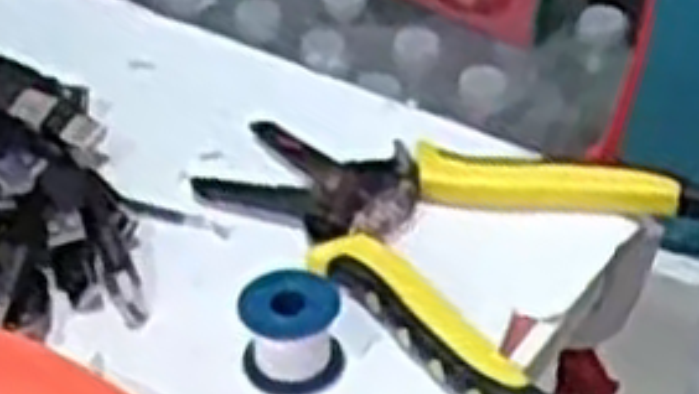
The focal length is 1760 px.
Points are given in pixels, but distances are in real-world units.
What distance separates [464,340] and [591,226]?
0.250 feet

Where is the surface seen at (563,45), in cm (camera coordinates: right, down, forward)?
(14.5, -10.2, 118.3)

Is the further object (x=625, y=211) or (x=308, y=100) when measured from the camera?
(x=308, y=100)

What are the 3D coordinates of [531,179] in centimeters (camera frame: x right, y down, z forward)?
(6.0, -0.6, 58.2)

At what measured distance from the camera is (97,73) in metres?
0.649

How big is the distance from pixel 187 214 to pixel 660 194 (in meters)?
0.157

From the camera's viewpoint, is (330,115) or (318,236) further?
(330,115)

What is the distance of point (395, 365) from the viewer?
1.742 feet

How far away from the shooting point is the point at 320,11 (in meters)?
1.206

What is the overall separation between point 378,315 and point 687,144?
481mm

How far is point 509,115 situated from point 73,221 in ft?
1.977

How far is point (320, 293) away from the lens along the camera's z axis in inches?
20.72

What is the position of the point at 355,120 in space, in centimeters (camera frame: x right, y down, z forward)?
(0.2, -2.7, 63.1)

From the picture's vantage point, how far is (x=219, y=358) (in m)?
0.536

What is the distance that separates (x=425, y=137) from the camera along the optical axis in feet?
2.011

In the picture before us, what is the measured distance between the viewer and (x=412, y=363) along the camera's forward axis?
1.736 feet

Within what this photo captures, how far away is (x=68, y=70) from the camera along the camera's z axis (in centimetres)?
64.7

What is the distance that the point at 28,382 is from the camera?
0.491 meters

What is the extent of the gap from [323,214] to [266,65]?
0.097 meters
